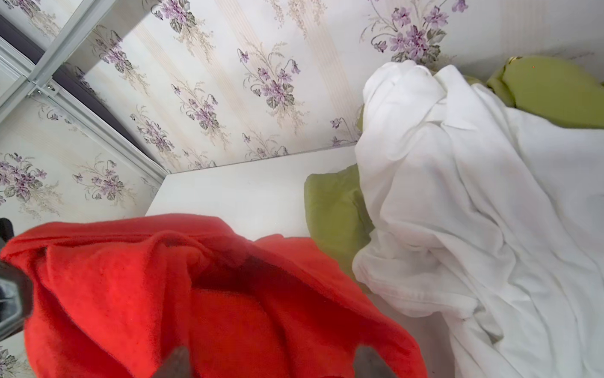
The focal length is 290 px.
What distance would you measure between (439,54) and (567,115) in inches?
8.08

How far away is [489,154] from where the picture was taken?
0.26 meters

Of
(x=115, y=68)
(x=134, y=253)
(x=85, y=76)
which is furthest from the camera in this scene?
(x=85, y=76)

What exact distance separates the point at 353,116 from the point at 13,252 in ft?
1.60

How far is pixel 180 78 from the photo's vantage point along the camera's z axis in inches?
23.34

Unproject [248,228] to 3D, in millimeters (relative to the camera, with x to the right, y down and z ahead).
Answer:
(-104, 71, 539)

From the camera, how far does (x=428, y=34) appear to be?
0.40 metres

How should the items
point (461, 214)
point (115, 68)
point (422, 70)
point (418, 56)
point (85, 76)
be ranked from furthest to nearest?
point (85, 76)
point (115, 68)
point (418, 56)
point (422, 70)
point (461, 214)

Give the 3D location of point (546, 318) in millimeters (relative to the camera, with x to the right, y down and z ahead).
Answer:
(182, 91, 238)

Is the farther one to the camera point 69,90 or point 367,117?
point 69,90

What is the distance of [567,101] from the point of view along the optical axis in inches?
9.85

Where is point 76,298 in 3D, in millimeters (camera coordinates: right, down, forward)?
(-94, 42, 108)

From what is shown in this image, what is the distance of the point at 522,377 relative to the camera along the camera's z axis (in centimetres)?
23.2

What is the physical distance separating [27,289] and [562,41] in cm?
52.2

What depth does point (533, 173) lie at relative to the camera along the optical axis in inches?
9.72

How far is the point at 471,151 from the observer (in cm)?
26.7

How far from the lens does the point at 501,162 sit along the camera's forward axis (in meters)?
0.26

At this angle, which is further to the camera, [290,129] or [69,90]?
[69,90]

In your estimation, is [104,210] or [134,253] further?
[104,210]

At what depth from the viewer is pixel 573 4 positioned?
34.3 centimetres

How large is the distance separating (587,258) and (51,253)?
33.9 centimetres

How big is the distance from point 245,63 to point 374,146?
30.8 centimetres

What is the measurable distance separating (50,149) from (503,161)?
897mm
